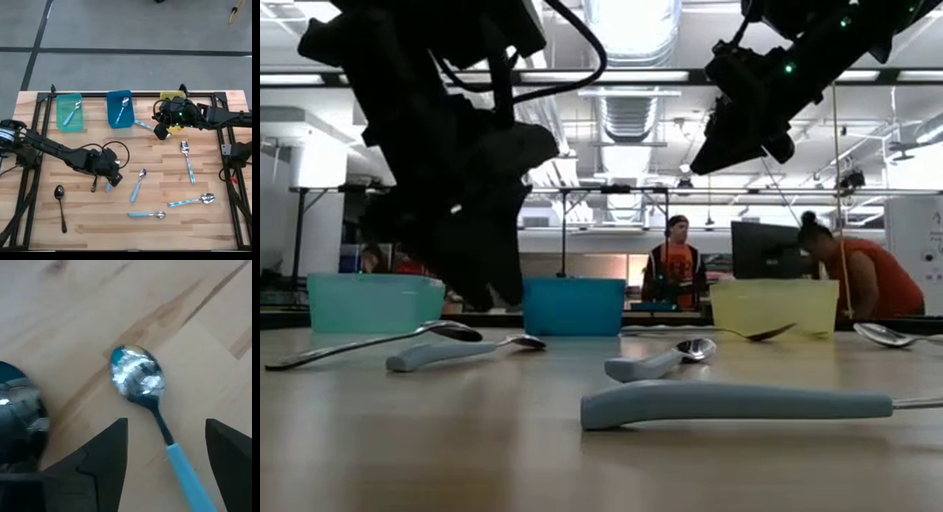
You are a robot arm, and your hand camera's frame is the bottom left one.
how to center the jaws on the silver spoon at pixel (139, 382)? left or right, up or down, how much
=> Left 1.5 cm, then up 1.2 cm
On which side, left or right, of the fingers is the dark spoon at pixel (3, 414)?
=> Left
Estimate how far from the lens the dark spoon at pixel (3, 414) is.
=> Roughly 11.7 cm
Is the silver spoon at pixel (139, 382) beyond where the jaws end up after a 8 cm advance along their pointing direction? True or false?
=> False
